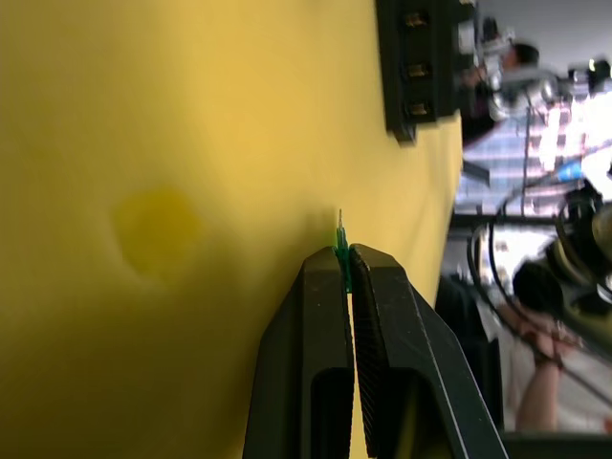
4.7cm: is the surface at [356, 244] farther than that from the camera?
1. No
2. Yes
2. Yes
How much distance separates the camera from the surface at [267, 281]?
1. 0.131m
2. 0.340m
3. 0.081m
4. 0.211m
3. 0.081m
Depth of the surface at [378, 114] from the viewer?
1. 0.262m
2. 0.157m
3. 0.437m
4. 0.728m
2. 0.157m
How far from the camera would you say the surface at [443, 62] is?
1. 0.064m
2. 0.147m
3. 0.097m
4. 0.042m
2. 0.147m
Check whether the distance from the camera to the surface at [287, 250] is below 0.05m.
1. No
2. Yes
1. No
